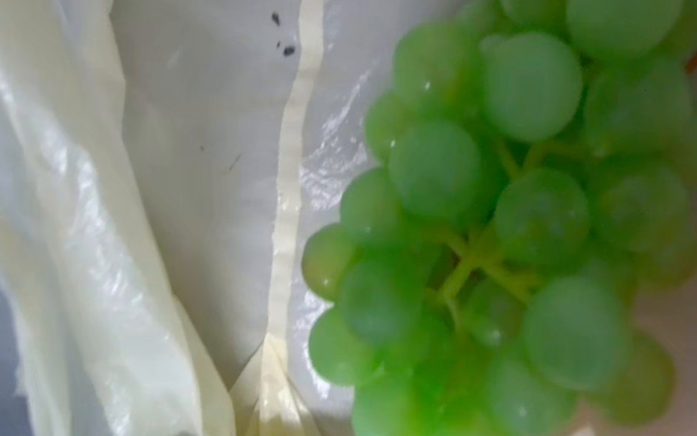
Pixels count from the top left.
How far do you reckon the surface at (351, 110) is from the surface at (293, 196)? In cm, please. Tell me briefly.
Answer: It comes to 3.5 cm.
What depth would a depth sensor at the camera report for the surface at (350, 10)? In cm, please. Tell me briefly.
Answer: That's 15.3 cm.
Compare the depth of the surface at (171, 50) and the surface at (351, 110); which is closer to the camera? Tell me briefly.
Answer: The surface at (351, 110) sits closer.
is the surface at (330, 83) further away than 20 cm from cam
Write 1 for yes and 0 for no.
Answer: 0
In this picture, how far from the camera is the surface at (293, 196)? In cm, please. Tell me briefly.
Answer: That's 17.3 cm.
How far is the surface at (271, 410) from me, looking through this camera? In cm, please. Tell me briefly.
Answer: I'd estimate 18.3 cm.
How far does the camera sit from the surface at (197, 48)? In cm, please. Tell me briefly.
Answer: 18.2 cm, roughly.
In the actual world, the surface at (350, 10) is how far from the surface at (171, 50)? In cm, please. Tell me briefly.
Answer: Close to 7.3 cm.
